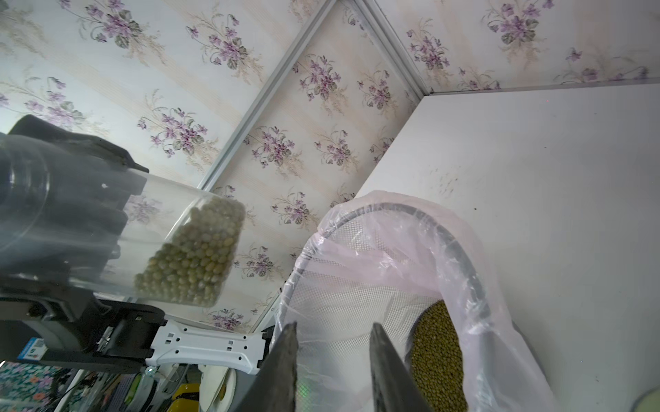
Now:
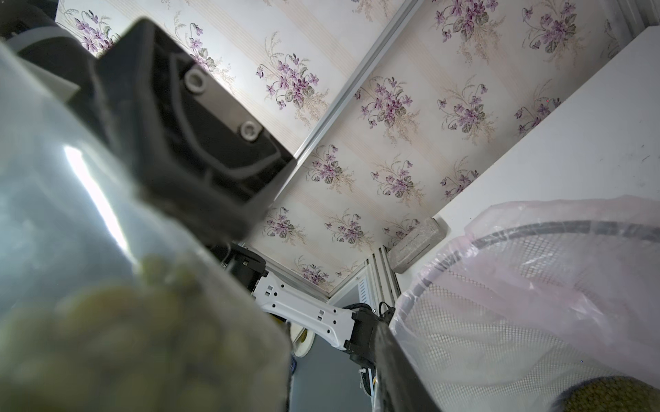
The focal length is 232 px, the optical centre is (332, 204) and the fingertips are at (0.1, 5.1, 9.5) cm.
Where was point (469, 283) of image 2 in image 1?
[327, 263]
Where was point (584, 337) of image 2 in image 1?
[394, 278]
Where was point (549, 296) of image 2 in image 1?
[368, 257]
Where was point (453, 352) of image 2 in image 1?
[330, 318]
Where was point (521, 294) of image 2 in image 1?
[357, 262]
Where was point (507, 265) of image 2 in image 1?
[342, 244]
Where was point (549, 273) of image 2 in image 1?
[365, 243]
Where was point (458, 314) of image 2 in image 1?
[328, 289]
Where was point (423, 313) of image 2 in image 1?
[302, 295]
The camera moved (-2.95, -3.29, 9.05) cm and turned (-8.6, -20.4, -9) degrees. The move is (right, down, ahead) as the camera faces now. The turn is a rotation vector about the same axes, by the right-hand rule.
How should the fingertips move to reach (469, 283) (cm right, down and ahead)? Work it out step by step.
Match in image 1: (327, 263)
Lens distortion: small
Corrected for the turn = (327, 263) rotated by (8.6, 20.4, 9) degrees = (404, 234)
Parallax in x = 404 − 469 = -65 px
Pixels from centre = 404 − 332 = 72 px
Depth = (focal length × move right − pixels from centre × move ahead) / parallax = (232 × (-2.95) − 72 × 9.05) / (-65) = (-684.4 − 651.6) / (-65) = -1336 / (-65) = 20.6 cm
Right of the camera ≈ 12.2 cm
Down from the camera ≈ 6.5 cm
From the fingertips = (right, down, depth) − fingertips = (12.2, 6.5, 20.6) − (0.1, 5.1, 9.5) = (12.1, 1.4, 11.1) cm
If I closed now, would that point be between the fingertips? no
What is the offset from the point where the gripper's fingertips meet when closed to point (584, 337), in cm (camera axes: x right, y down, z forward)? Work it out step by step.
Match in image 1: (394, 278)
Lens distortion: small
Corrected for the turn = (394, 278) rotated by (8.6, 20.4, 9) degrees = (479, 267)
Parallax in x = 479 − 584 = -105 px
Pixels from centre = 479 − 332 = 147 px
Depth = (focal length × move right − pixels from centre × move ahead) / parallax = (232 × (-2.95) − 147 × 9.05) / (-105) = (-684.4 − 1330.35) / (-105) = -2014.75 / (-105) = 19.2 cm
Right of the camera ≈ 21.0 cm
Down from the camera ≈ 10.4 cm
From the fingertips = (right, down, depth) − fingertips = (21.0, 10.4, 19.2) − (0.1, 5.1, 9.5) = (20.9, 5.3, 9.7) cm
If I closed now, would that point be between the fingertips? no
